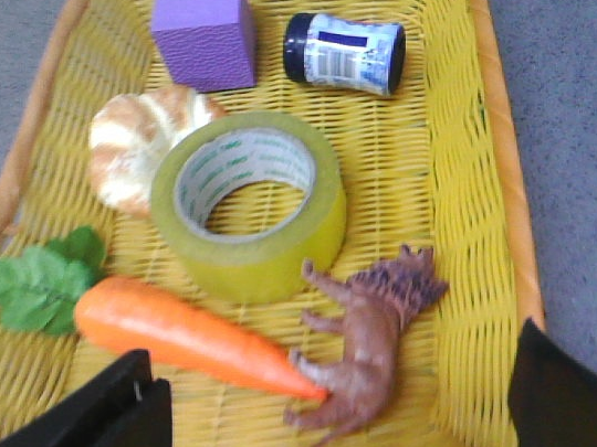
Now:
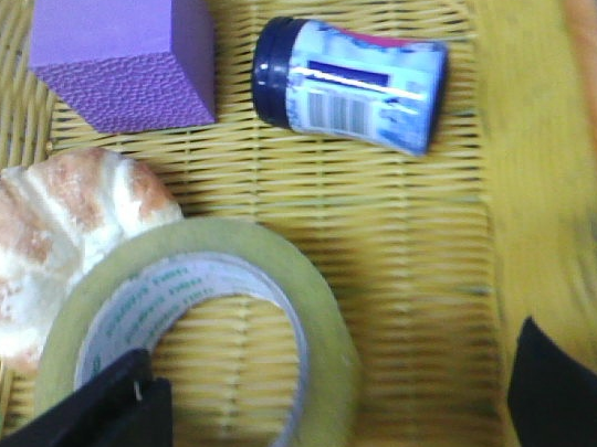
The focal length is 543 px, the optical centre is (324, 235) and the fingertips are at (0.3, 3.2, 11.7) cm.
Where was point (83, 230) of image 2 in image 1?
[174, 128]
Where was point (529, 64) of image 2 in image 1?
[451, 38]
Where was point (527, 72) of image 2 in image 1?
[451, 42]
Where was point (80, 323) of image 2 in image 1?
[177, 163]
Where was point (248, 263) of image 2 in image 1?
[280, 131]
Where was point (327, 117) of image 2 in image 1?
[329, 68]
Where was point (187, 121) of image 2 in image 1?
[236, 84]
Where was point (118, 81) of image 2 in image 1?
[201, 45]
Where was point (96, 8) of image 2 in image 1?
[193, 0]
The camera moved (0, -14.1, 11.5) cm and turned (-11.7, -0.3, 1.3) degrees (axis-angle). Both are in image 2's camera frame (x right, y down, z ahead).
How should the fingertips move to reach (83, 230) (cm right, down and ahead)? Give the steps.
In image 1: (174, 128)
Lens distortion: small
With the camera's turn undone = (174, 128) rotated by (11.7, 0.3, -1.3) degrees = (164, 10)
Shift in y = 10 - 230 = -220 px
Pixels from centre = 10 - 235 = -225 px
Depth = (focal length × move down - pixels from centre × move ahead) / shift = (543 × (-14.1) - (-225) × 11.5) / (-220) = (-7656.3 - (-2587.5)) / (-220) = -5068.8 / (-220) = 23.0 cm
Right of the camera = (x - centre x) × depth / focal length = (83 - 324) × 23.0 / 543 = -10.2 cm
Down from the camera = (y - centre y) × depth / focal length = (230 - 235) × 23.0 / 543 = -0.2 cm
Offset = (right, down, depth) - fingertips = (-10.2, -0.2, 23.0) - (0.3, 3.2, 11.7) = (-10.5, -3.4, 11.3) cm
Between the fingers? no
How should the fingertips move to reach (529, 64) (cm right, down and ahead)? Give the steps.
In image 1: (451, 38)
Lens distortion: small
With the camera's turn undone = (451, 38) rotated by (11.7, 0.3, -1.3) degrees = (461, -103)
Shift in y = -103 - 64 = -167 px
Pixels from centre = -103 - 235 = -338 px
Depth = (focal length × move down - pixels from centre × move ahead) / shift = (543 × (-14.1) - (-338) × 11.5) / (-167) = (-7656.3 - (-3887)) / (-167) = -3769.3 / (-167) = 22.6 cm
Right of the camera = (x - centre x) × depth / focal length = (529 - 324) × 22.6 / 543 = 8.5 cm
Down from the camera = (y - centre y) × depth / focal length = (64 - 235) × 22.6 / 543 = -7.1 cm
Offset = (right, down, depth) - fingertips = (8.5, -7.1, 22.6) - (0.3, 3.2, 11.7) = (8.2, -10.3, 10.9) cm
Between the fingers? no
